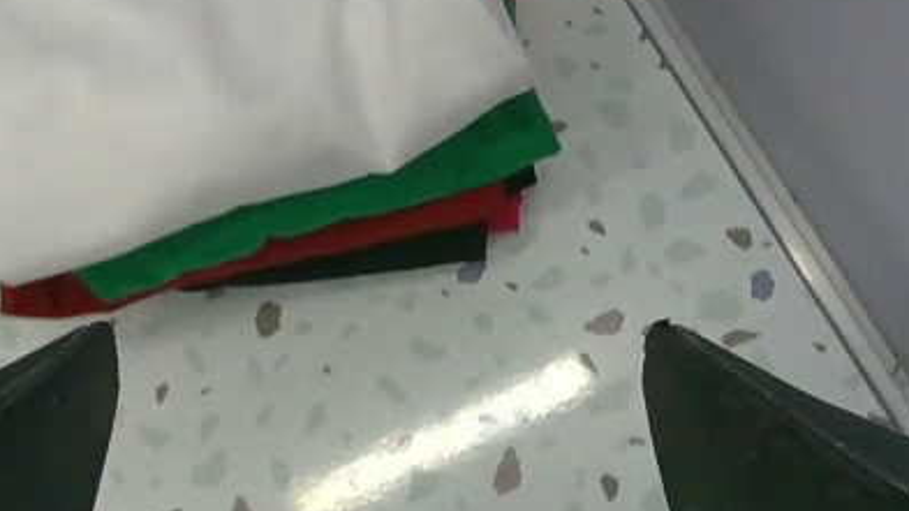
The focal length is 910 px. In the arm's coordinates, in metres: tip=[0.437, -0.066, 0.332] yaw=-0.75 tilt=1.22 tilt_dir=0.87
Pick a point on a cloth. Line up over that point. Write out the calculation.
Cloth: pixel (237, 15)
Going straight down, the gripper lands at: (464, 489)
Error right in the picture ≈ -0.080 m
Error up in the picture ≈ 0.177 m
Picture right, in the arm's axes = (cos(yaw), sin(yaw)) = (cos(-0.75), sin(-0.75)) = (0.732, -0.682)
Picture up, in the arm's axes = (-sin(yaw), cos(yaw)) = (0.682, 0.732)
Move = error right × picture right + error up × picture up = -0.080 × (0.732, -0.682) + 0.177 × (0.682, 0.732) = (0.062, 0.184) m
Goal = tip + move = (0.437, -0.066) + (0.062, 0.184) = (0.499, 0.118) m
Length of the move = √(0.062² + 0.184²) = 0.194 m
Lined up already (within 0.02 m)? 0.194 ≥ 0.02, so no
